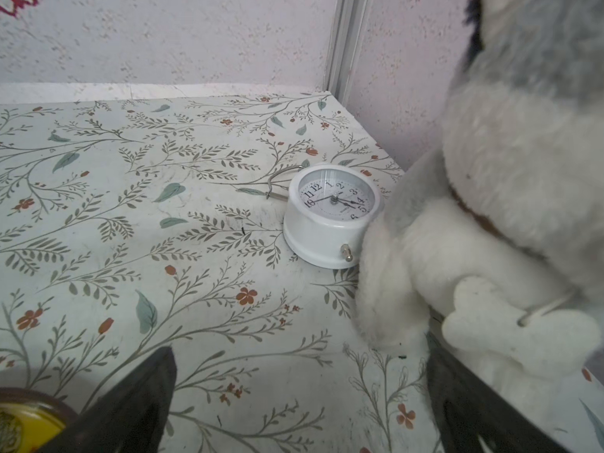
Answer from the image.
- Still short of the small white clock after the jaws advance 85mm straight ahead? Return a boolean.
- True
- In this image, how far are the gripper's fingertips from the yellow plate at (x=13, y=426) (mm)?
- Approx. 152mm.
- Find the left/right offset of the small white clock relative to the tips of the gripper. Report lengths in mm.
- Right: 21mm.
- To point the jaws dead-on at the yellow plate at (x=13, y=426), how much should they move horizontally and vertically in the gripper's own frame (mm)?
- Left: 141mm / down: 55mm.
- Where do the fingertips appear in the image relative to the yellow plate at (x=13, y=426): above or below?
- Above.
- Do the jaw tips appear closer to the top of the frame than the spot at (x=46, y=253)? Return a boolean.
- False.
